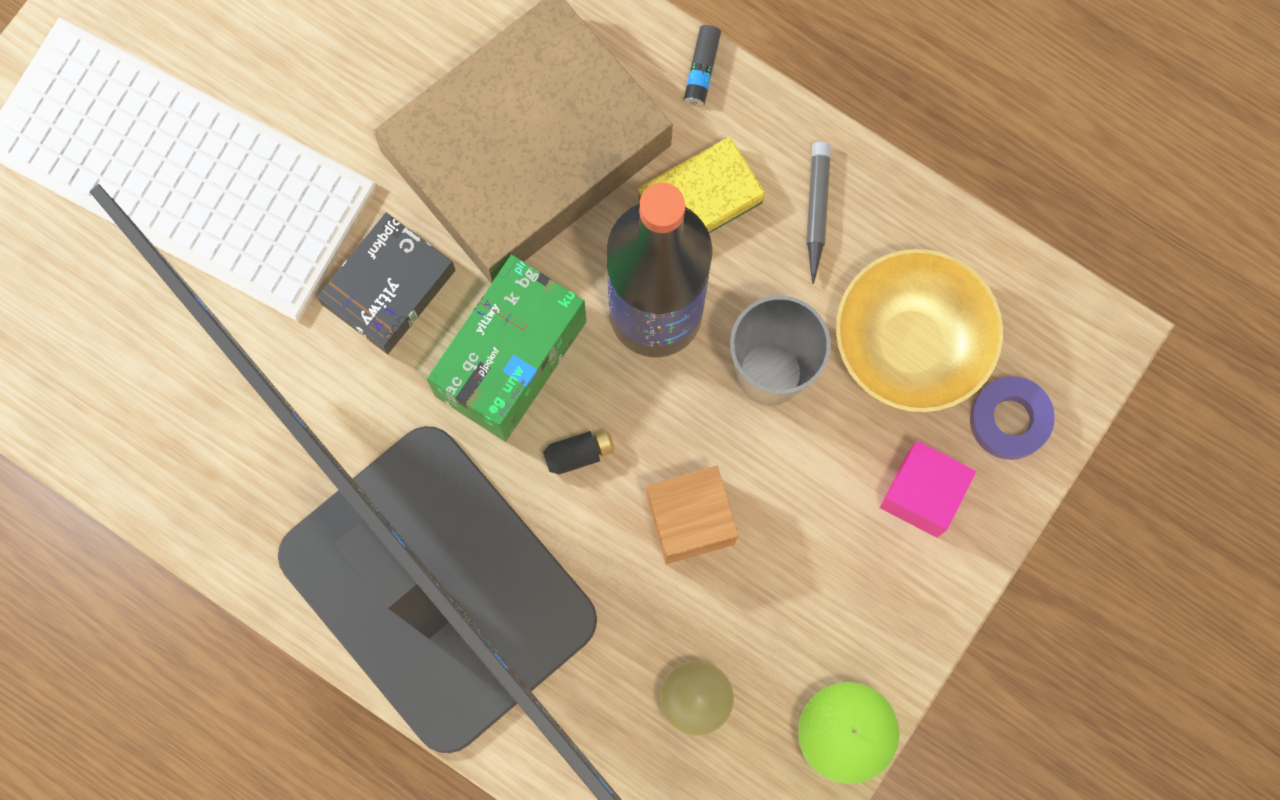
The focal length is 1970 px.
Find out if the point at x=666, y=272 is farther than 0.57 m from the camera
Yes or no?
yes

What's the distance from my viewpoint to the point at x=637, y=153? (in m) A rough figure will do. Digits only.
1.6

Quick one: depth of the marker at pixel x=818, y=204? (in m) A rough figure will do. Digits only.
1.6

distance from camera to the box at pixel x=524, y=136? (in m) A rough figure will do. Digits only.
1.6

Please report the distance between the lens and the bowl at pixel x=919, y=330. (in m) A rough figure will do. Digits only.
1.6

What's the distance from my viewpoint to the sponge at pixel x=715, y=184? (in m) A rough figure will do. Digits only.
1.6

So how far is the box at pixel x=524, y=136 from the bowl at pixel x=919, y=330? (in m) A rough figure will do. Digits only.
0.4

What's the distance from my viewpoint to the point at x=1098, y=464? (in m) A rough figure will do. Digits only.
2.4

